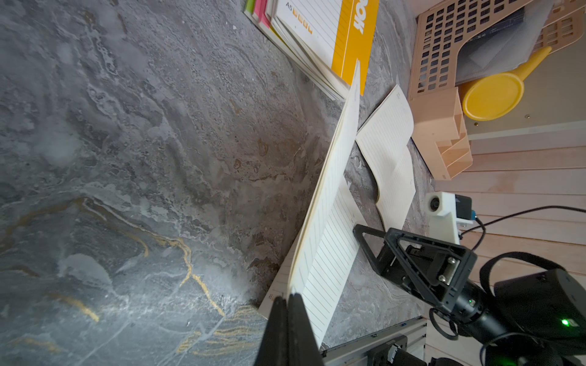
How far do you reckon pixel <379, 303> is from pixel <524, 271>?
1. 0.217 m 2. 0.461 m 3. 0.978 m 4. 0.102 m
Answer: 2. 0.461 m
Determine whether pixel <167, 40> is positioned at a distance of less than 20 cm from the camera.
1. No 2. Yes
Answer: 2. Yes
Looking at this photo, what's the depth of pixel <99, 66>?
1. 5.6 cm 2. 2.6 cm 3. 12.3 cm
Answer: 3. 12.3 cm
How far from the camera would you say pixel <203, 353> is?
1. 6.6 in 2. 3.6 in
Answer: 1. 6.6 in
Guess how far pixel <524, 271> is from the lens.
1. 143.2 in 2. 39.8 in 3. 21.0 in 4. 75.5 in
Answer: 3. 21.0 in
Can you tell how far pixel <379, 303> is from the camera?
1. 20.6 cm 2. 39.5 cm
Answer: 2. 39.5 cm
